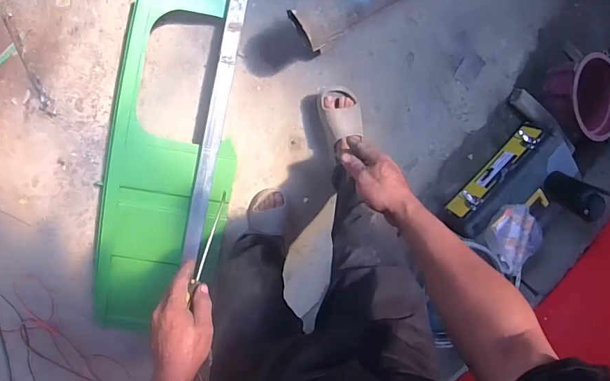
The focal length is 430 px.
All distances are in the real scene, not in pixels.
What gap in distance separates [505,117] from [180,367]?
128.9 cm

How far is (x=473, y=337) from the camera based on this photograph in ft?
1.312

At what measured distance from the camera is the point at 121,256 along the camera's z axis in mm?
1199

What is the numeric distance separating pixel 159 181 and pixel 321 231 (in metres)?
0.509

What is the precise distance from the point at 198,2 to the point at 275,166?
1.763 ft

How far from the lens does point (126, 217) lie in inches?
45.66

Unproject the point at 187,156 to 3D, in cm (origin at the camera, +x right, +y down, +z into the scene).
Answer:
(-33.6, -9.8, 118.3)

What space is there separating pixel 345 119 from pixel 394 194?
2.150 feet

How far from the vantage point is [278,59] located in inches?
47.33

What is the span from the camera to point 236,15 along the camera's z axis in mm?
1093

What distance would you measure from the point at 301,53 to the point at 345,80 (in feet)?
0.502

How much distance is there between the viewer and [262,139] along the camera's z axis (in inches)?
49.97

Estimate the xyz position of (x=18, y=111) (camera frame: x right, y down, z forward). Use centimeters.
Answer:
(-93.8, -26.1, 115.4)

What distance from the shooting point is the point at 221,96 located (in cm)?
115.4

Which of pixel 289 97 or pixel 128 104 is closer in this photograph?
pixel 128 104

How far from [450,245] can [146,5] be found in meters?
1.025

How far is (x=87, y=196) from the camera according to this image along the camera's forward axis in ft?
4.096

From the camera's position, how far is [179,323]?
479mm

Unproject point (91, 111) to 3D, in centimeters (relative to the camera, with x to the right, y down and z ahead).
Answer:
(-66.5, -25.0, 119.3)

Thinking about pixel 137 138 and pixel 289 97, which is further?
pixel 289 97
